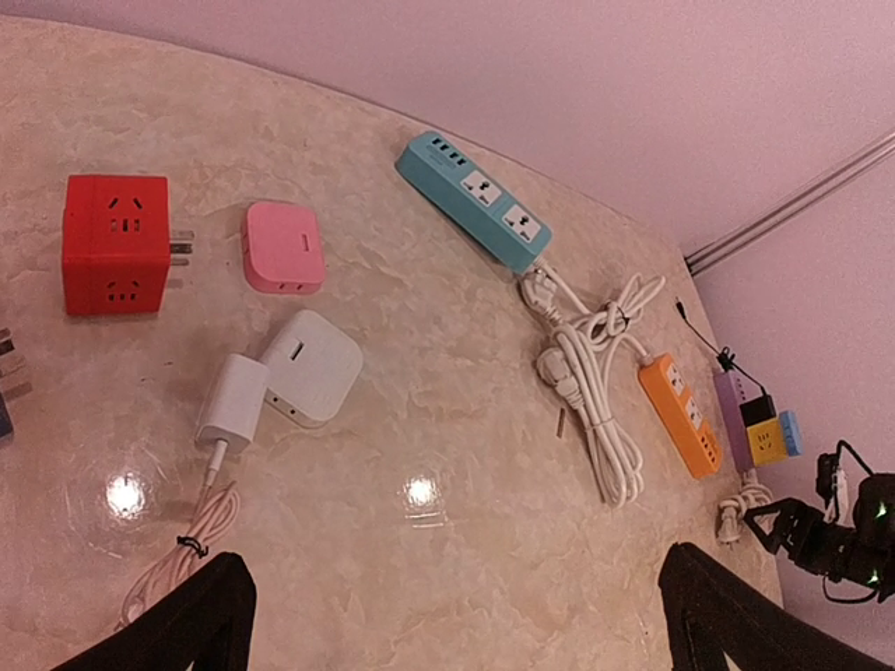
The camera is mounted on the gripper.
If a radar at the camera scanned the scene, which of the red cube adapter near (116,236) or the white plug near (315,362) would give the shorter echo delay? The red cube adapter
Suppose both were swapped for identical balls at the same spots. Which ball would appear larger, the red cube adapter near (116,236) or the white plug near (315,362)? The red cube adapter
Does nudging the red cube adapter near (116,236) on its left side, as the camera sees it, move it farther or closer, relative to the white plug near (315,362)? Closer
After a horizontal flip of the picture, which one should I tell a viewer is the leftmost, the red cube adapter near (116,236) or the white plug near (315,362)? The white plug
